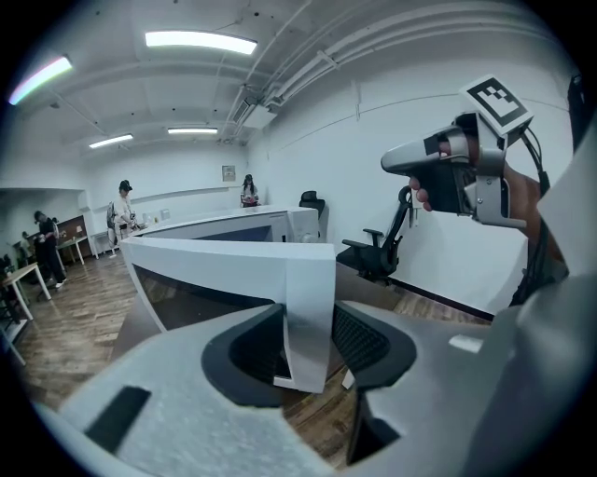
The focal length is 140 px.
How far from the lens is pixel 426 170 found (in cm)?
12.0

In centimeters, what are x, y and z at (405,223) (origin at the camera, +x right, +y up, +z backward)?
(109.3, 14.3, -129.6)

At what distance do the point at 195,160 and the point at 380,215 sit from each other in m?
5.12

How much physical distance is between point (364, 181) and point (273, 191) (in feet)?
7.75

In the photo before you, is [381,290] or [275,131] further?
[275,131]

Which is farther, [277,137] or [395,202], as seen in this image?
[277,137]

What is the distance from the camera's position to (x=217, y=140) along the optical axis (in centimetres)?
355.0

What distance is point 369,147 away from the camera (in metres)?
1.45

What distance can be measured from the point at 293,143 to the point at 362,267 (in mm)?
2577

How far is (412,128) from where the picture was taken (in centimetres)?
101.3

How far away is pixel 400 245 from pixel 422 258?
273mm

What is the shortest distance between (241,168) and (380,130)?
14.997ft

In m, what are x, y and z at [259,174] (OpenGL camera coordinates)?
(-1.251, 1.835, -3.862)

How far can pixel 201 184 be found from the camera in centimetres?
378.5

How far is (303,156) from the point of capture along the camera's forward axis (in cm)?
235.2

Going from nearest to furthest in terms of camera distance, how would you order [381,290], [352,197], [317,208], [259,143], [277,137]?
[381,290], [352,197], [317,208], [277,137], [259,143]

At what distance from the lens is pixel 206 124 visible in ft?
8.95

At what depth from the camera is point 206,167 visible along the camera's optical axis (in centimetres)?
372.7

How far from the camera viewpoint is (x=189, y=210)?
3.72 metres

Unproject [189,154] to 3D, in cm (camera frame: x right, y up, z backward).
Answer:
(-345.1, 254.2, -326.7)

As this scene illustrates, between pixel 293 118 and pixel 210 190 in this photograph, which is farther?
pixel 210 190

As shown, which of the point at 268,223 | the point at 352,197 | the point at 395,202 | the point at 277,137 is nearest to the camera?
the point at 268,223

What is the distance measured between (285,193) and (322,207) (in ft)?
4.12
